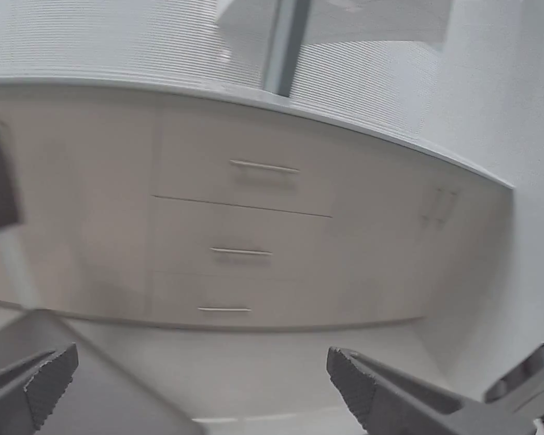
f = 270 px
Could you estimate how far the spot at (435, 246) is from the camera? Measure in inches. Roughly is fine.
about 36 in
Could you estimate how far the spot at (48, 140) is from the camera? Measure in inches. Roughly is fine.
about 16 in
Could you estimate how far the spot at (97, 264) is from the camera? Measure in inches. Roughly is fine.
about 23 in
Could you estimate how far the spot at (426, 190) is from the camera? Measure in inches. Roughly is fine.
about 30 in
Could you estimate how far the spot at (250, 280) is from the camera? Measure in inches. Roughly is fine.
about 30 in
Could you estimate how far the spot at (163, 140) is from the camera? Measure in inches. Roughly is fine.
about 19 in
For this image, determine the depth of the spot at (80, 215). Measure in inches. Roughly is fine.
about 20 in
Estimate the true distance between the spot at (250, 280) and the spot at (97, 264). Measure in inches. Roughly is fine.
about 17 in
